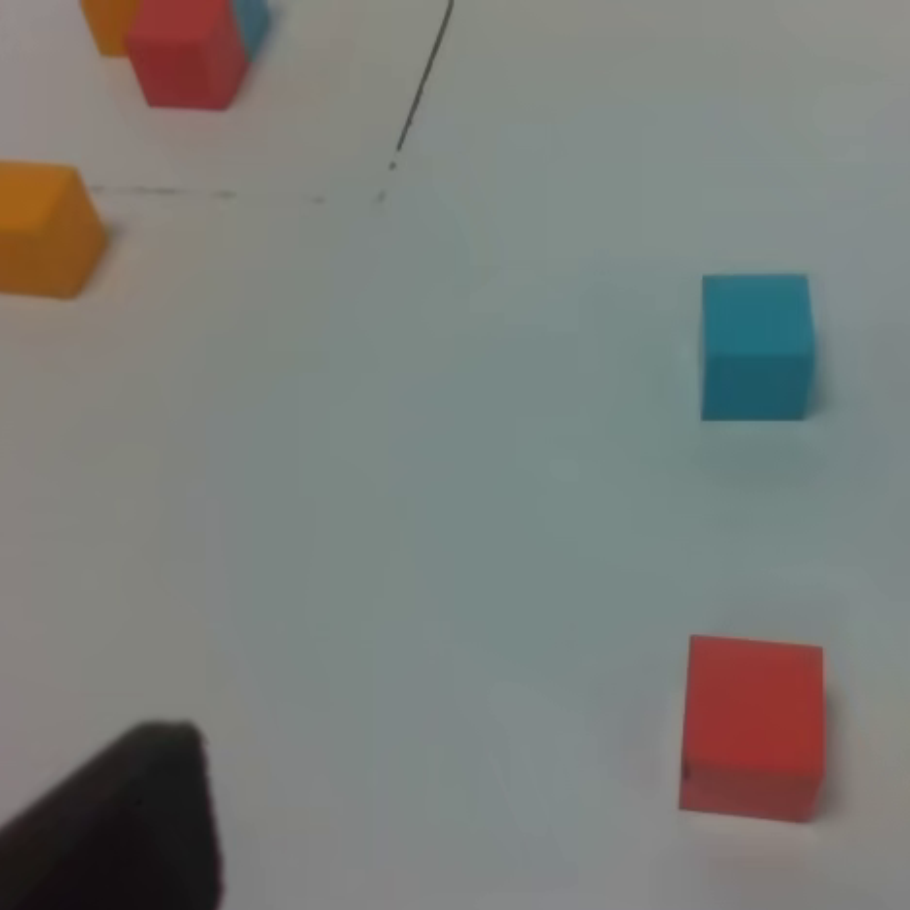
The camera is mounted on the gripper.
Q1. What left-right shift would put the TCP in line with the red cube at (751, 728)?
[1] right: 0.050 m
[2] left: 0.050 m
A1. [1]

Q2. would 0.1 m of forward travel leave the gripper short of the red cube at (751, 728)
[1] No
[2] Yes
A2. [2]

Q3. What is the current distance between the fingertips and the blue cube at (755, 344)?
[1] 0.320 m
[2] 0.155 m
A3. [1]

Q4. fingertips to the orange cube at (28, 226), forward component along the gripper's axis only?
[1] 0.210 m
[2] 0.370 m
[3] 0.067 m
[4] 0.119 m
A4. [2]

